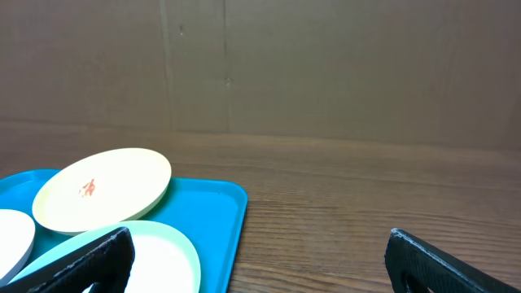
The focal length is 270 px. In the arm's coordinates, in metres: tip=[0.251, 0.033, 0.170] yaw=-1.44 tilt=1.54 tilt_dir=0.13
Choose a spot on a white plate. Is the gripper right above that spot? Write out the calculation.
White plate: at (103, 191)
Going straight down, the gripper lands: below the image
Gap right in the image ≈ -0.243 m
Gap up in the image ≈ 0.264 m
Image right, in the arm's axes = (cos(yaw), sin(yaw)) = (cos(-1.44), sin(-1.44)) = (0.130, -0.991)
Image up, in the arm's axes = (-sin(yaw), cos(yaw)) = (0.991, 0.130)
Move = gap right × image right + gap up × image up = -0.243 × (0.130, -0.991) + 0.264 × (0.991, 0.130) = (0.230, 0.275) m
Goal = tip + move = (0.251, 0.033) + (0.230, 0.275) = (0.481, 0.308) m
Length of the move = √(0.230² + 0.275²) = 0.359 m
Lined up (within 0.02 m)? 0.359 ≥ 0.02, so no
